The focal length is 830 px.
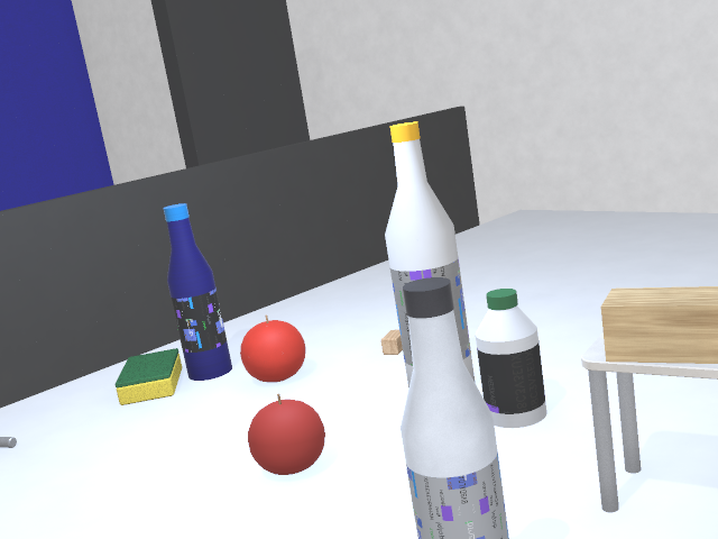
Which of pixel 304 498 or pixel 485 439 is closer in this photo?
pixel 485 439

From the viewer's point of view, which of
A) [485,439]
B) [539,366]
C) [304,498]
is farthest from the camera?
[539,366]

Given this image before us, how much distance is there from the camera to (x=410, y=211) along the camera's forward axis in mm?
876

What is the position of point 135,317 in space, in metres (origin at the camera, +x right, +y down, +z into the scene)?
(-0.376, 0.080, 1.401)

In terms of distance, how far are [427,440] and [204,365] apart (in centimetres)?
63.9

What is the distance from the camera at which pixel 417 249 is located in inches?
34.38

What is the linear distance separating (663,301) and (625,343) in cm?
4.0

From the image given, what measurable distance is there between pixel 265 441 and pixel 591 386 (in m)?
0.31

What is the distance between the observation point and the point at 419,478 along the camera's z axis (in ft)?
1.72

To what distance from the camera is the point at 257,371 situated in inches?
40.35

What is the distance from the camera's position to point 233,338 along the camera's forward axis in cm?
126.8

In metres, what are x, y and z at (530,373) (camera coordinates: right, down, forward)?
(0.167, 0.101, 0.810)

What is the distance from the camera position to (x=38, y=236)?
1.28m

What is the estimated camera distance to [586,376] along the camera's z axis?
2.997ft

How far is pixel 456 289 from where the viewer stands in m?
0.90

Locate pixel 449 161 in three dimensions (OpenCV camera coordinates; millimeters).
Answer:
(208, -249, 1908)

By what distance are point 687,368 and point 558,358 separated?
0.40 meters

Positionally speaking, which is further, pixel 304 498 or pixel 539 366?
pixel 539 366

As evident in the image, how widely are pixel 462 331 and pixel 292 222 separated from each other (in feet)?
2.50

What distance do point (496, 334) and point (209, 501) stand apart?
1.032ft

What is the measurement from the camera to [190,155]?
2.73 meters

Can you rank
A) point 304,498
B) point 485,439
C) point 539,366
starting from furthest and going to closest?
point 539,366 > point 304,498 > point 485,439
